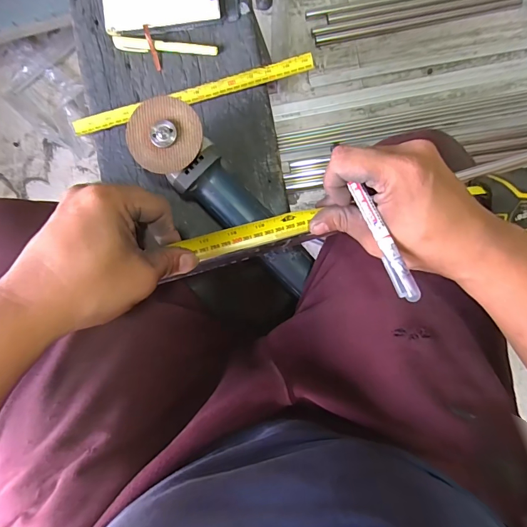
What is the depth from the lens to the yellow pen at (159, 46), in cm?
51.9
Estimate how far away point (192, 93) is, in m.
0.51
